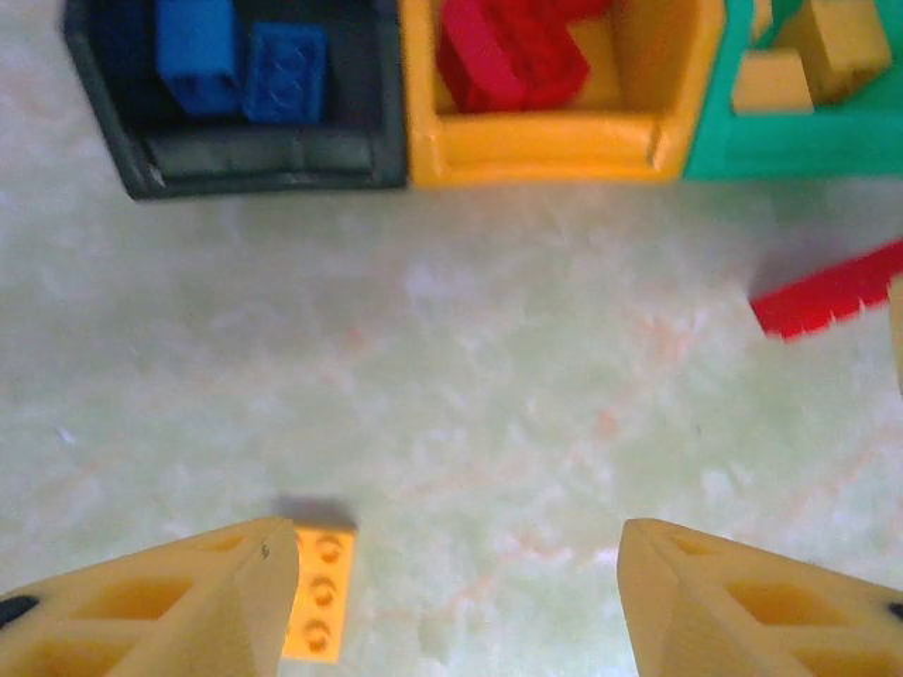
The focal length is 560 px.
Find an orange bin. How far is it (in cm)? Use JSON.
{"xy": [628, 127], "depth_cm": 23.4}
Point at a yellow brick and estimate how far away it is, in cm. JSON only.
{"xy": [769, 85], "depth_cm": 25.2}
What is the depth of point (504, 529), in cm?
24.3
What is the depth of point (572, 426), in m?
0.253
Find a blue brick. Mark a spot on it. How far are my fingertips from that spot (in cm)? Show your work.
Where the fingertips would meet: at (457, 511), depth ~ 9.5 cm
Blue brick: at (287, 71), depth ~ 25.5 cm
Ahead = object depth - fingertip depth = 25.5 - 9.5 = 16.0 cm
Right of the fingertips ~ -7.7 cm
Down from the fingertips ~ -15.4 cm
Distance = sqrt(ahead**2 + right**2 + down**2) = sqrt(16.0**2 + (-7.7)**2 + (-15.4)**2) = 23.5 cm
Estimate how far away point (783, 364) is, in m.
0.264
